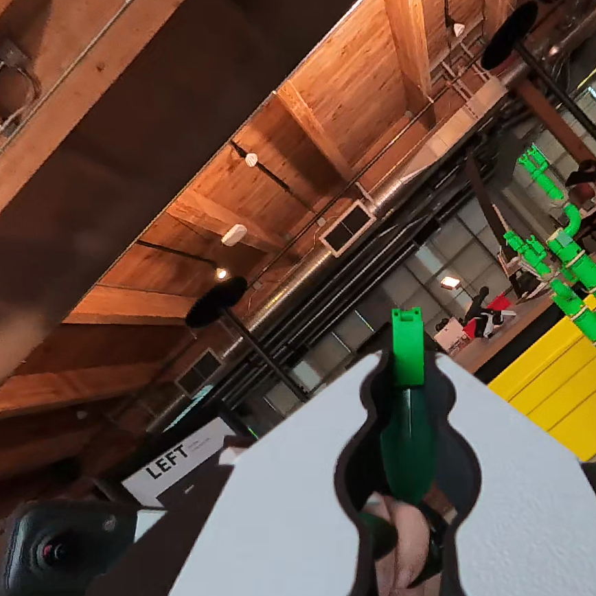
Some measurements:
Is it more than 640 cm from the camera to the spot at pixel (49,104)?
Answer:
No
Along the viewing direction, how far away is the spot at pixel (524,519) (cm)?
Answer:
7
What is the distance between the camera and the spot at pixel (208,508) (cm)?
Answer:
9
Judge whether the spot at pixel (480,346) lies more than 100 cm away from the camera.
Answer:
Yes
